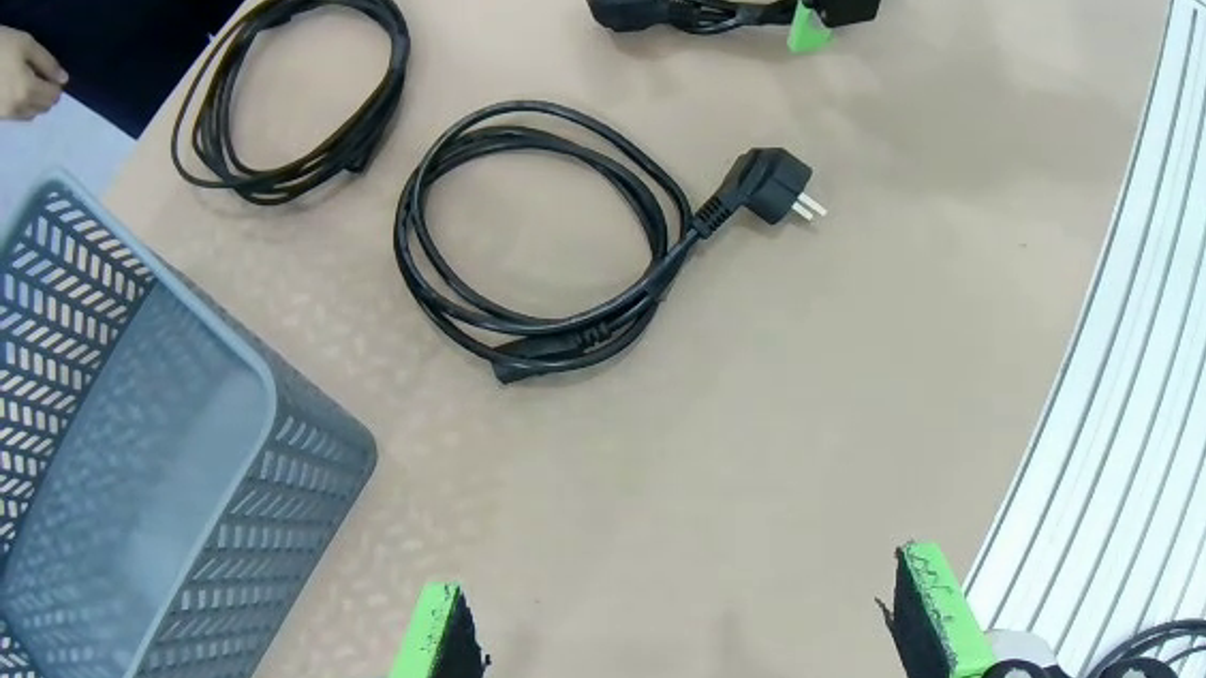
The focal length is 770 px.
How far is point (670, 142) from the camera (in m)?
0.43
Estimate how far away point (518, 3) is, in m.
0.46
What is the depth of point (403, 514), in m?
0.38
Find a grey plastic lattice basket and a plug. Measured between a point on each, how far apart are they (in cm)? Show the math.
Grey plastic lattice basket: at (182, 478), depth ≈ 37.9 cm
Plug: at (766, 180), depth ≈ 38.8 cm
Offset across the image ≈ 36.9 cm
Depth offset = 38.8 − 37.9 = 0.9 cm
Distance = √(offset across the image² + depth offset²) = √(36.9² + 0.9²) = 36.9 cm
